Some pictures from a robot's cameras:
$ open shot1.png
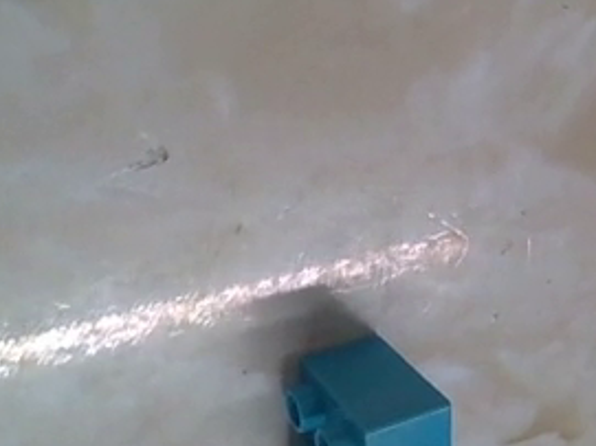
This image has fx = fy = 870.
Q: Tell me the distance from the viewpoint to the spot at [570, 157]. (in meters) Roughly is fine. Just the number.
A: 0.20
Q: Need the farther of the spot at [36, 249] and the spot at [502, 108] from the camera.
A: spot at [502, 108]
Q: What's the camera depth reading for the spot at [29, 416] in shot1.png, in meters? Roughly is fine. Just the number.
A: 0.17
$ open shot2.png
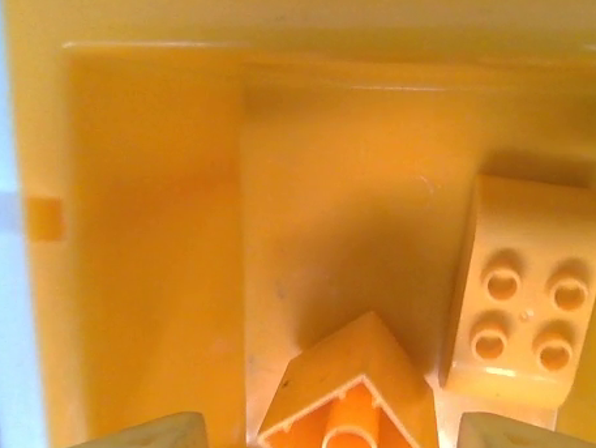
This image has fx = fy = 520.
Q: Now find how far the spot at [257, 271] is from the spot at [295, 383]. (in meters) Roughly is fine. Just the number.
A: 0.04
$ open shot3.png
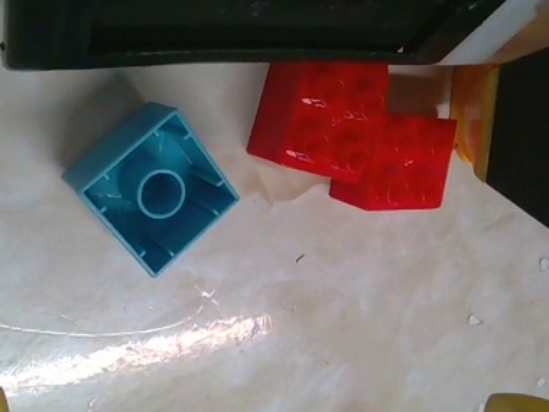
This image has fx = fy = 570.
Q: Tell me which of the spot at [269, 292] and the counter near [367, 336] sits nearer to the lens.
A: spot at [269, 292]
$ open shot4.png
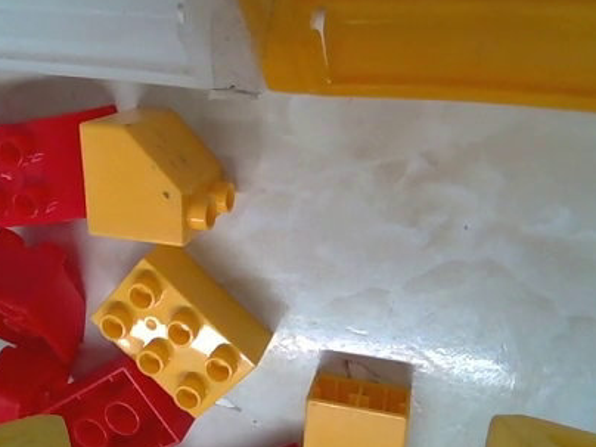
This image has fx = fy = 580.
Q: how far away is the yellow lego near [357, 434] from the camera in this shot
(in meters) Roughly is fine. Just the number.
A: 0.18
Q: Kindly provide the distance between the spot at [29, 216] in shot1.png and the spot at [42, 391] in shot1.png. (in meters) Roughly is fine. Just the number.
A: 0.04
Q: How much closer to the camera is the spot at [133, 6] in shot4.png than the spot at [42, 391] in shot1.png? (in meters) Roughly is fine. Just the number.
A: 0.05
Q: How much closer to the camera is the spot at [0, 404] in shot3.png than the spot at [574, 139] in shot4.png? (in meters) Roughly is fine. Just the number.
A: 0.07
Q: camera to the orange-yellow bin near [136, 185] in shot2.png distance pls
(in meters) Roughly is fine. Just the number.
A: 0.10
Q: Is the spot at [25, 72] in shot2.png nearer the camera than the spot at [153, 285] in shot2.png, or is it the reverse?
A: spot at [25, 72] in shot2.png
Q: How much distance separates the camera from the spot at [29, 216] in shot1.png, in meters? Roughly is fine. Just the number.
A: 0.16
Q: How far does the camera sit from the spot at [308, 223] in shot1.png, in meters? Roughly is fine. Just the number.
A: 0.18
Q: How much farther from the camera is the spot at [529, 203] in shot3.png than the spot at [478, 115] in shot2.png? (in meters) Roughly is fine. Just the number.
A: 0.03
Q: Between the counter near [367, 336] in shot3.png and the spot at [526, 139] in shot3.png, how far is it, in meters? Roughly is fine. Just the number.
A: 0.10
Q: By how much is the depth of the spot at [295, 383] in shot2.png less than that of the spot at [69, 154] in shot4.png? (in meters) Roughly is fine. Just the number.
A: 0.03
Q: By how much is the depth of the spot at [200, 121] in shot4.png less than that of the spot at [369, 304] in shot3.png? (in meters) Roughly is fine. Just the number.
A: 0.05
